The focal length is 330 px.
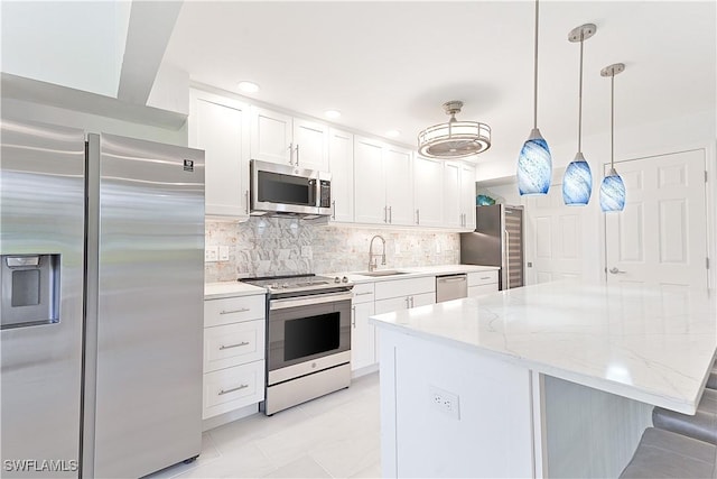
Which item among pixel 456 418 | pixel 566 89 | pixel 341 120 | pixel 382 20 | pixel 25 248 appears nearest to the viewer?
pixel 456 418

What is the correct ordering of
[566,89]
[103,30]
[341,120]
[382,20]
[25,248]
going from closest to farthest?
[25,248], [382,20], [103,30], [566,89], [341,120]

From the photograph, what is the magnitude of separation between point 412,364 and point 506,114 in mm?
2600

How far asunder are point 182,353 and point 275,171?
147cm

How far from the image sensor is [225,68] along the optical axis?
219 centimetres

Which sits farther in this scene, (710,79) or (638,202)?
(638,202)

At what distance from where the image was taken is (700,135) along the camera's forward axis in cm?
298

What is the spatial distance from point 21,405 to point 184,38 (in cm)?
194

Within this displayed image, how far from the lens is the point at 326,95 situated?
8.52 feet

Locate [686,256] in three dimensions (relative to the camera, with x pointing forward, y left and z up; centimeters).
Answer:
(307, -301, -15)

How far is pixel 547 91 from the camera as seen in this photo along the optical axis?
8.30 feet

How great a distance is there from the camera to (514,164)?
428 cm

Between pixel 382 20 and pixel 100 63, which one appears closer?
pixel 382 20

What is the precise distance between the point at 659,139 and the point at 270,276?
3.90 m

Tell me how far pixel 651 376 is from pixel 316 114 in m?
2.81

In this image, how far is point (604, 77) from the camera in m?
2.33

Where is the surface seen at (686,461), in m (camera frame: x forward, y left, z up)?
(0.99, -0.98, -0.66)

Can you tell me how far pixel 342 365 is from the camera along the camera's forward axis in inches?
108

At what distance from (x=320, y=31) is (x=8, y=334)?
201 cm

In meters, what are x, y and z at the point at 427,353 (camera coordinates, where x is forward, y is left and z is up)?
(1.17, -0.24, -0.40)

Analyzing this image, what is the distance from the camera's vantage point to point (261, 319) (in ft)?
7.63

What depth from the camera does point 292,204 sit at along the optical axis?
271 cm
